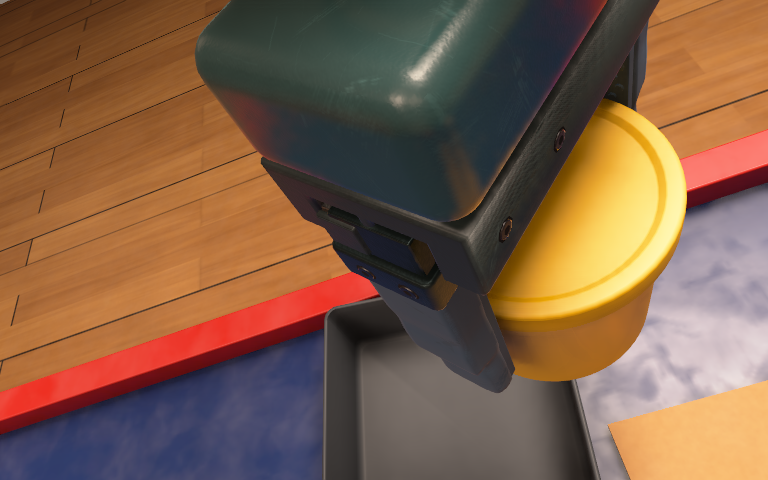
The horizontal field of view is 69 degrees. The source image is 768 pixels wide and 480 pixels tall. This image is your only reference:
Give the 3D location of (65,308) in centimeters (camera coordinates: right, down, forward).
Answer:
(-100.9, 21.7, 178.5)

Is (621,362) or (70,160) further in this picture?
(70,160)

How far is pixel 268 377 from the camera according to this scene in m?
0.467

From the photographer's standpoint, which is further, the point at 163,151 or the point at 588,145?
the point at 163,151

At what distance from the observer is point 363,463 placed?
0.400m

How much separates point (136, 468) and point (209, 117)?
1800 millimetres

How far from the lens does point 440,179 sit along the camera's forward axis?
0.074 meters

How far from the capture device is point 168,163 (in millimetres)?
2015

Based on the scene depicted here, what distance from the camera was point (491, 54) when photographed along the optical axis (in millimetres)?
70

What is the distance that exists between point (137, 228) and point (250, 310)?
5.165 ft

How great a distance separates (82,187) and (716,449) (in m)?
2.234

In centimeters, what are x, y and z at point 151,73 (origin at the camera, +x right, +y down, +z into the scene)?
(-98.4, -70.5, 238.6)

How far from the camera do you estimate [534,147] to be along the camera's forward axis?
0.093 m

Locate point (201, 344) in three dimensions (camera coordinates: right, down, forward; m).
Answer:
(-0.154, 0.088, 0.475)

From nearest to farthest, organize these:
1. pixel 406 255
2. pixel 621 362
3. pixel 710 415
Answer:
1. pixel 406 255
2. pixel 710 415
3. pixel 621 362

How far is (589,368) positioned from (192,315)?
154.4cm

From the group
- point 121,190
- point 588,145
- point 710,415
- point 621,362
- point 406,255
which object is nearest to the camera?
point 406,255

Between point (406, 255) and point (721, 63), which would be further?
point (721, 63)

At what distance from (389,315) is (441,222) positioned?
0.337 metres

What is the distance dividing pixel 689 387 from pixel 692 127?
1249mm

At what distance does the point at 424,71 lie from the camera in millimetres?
66

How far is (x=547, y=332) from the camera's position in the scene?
0.542 feet

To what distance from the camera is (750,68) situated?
1.445 m
